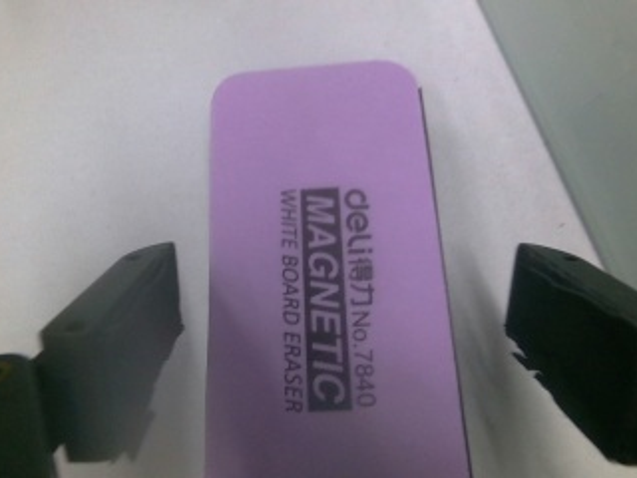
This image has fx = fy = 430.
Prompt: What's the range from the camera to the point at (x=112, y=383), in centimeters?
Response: Roughly 6.3cm from the viewpoint.

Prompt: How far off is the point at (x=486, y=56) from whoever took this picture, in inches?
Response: About 5.4in.

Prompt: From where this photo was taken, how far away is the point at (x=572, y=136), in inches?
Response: Roughly 4.7in from the viewpoint.

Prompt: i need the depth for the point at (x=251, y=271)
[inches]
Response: Roughly 3.6in from the viewpoint.

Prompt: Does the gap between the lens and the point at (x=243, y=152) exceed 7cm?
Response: yes

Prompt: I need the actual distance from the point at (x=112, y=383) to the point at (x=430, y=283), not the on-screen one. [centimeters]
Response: It's about 6.1cm.

